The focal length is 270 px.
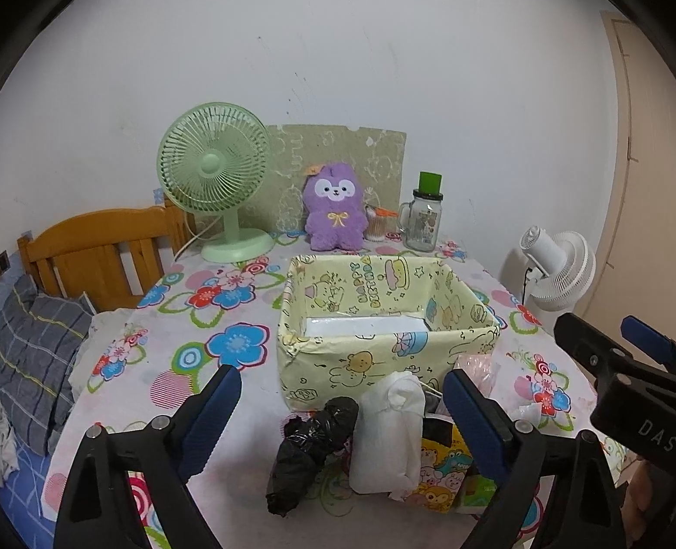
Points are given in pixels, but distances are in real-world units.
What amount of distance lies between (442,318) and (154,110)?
0.821 metres

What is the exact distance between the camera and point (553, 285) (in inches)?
24.88

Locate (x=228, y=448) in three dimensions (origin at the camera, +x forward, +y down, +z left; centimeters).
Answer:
(19.2, 15.7, 10.2)

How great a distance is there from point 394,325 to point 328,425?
19.1 centimetres

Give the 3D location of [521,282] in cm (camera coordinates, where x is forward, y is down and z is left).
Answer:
(89.2, 2.0, -73.9)

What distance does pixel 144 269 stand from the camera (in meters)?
0.662

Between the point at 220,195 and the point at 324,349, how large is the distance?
1.246 ft

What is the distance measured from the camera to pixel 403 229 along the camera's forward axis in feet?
2.109

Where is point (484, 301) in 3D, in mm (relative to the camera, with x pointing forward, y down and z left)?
(434, 45, -266)

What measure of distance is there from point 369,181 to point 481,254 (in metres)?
0.461

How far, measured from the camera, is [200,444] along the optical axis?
65 millimetres

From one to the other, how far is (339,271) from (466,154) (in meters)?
0.606

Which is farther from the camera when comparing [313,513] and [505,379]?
[505,379]

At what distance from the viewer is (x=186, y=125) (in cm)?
35.9

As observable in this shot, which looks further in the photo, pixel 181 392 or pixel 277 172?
pixel 277 172

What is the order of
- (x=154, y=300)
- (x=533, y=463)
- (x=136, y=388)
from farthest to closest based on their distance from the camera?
(x=154, y=300) > (x=136, y=388) > (x=533, y=463)

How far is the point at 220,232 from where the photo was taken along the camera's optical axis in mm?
620

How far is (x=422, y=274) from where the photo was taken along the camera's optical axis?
342mm

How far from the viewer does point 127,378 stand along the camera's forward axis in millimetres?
241

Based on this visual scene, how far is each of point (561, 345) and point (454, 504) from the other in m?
0.161

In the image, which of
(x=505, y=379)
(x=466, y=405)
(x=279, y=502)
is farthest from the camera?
(x=505, y=379)

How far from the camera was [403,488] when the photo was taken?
13.2 cm
